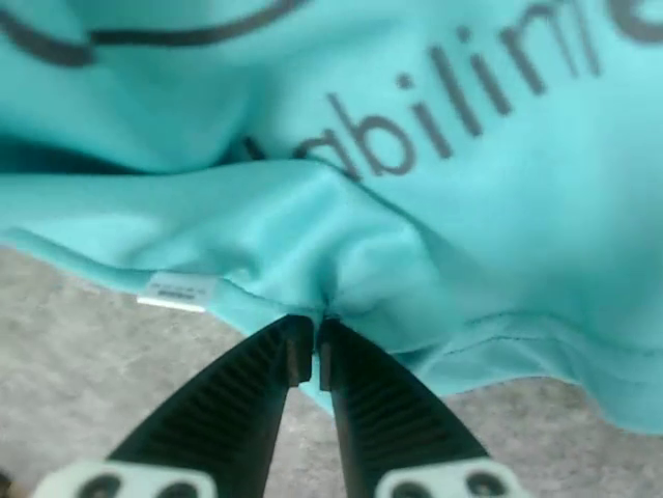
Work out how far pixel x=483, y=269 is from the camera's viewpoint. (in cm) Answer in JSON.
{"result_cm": 10.6}
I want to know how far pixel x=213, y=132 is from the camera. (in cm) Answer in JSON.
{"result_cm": 9.8}
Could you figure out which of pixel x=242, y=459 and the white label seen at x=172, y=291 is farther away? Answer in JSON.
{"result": "white label seen at x=172, y=291"}
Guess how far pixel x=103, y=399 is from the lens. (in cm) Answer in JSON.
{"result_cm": 16.4}
